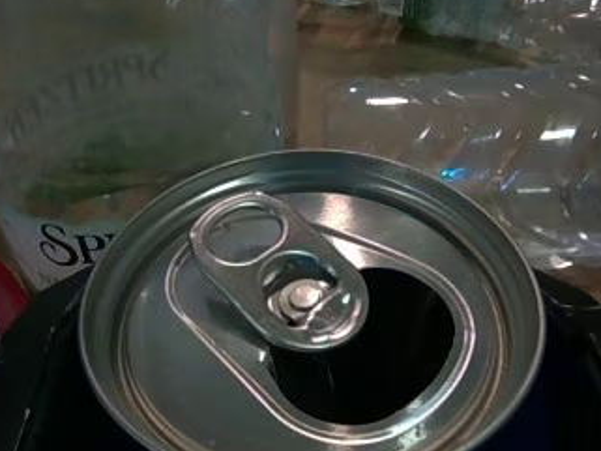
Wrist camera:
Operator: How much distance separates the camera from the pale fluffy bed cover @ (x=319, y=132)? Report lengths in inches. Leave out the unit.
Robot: Not in this picture.
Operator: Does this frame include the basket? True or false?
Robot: False.
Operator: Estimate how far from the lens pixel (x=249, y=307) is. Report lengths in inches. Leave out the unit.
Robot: 3.0
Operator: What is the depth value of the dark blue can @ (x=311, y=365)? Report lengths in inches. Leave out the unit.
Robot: 3.0
